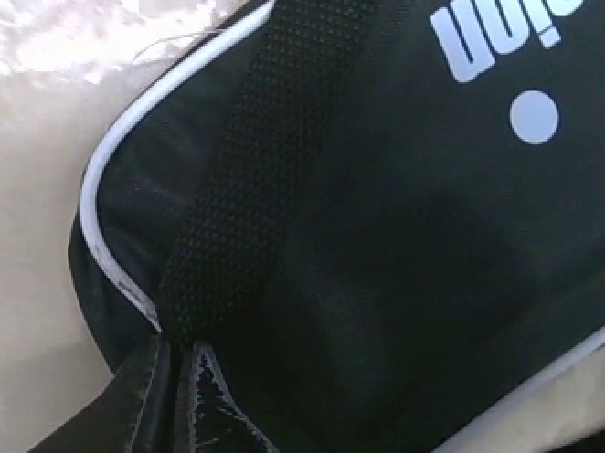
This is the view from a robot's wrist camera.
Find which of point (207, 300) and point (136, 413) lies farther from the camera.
Point (207, 300)
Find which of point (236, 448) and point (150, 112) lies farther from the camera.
Point (150, 112)
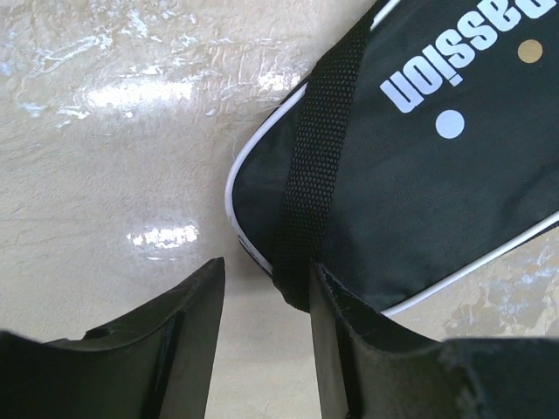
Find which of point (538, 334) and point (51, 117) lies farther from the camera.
Point (538, 334)
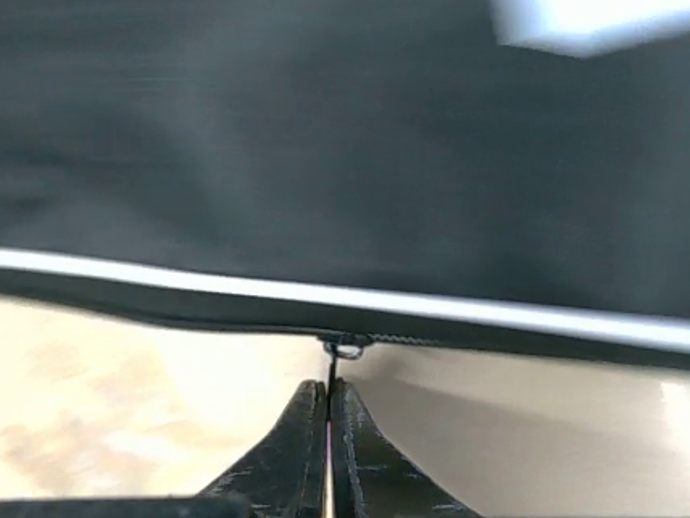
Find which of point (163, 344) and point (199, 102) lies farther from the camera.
Point (163, 344)
